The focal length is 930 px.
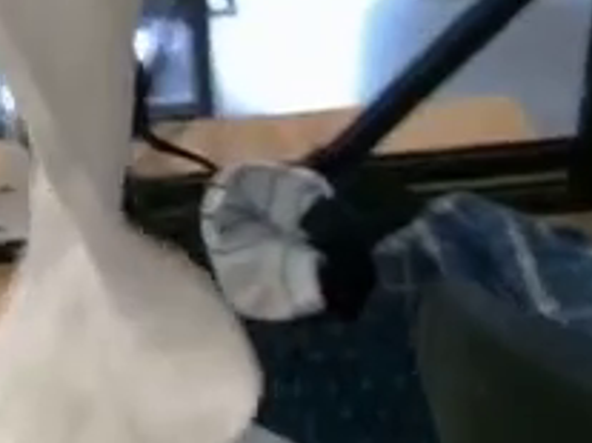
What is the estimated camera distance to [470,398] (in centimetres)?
10.1

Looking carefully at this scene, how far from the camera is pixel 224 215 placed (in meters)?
0.532

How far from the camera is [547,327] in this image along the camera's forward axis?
0.320 ft

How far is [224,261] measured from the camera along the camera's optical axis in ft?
1.709

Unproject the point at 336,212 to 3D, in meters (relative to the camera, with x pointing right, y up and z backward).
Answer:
(0.020, 0.005, -0.549)

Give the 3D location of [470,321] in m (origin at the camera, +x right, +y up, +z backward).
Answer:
(0.017, -0.010, -0.100)

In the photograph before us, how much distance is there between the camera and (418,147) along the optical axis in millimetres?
741

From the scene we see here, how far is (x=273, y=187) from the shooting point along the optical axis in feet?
1.802

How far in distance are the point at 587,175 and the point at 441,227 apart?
0.714ft

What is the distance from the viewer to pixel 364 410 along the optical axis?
1.405ft

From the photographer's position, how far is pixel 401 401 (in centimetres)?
43.2

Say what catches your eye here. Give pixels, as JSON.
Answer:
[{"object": "white garment", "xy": [84, 215]}]

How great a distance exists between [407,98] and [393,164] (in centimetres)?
8.0
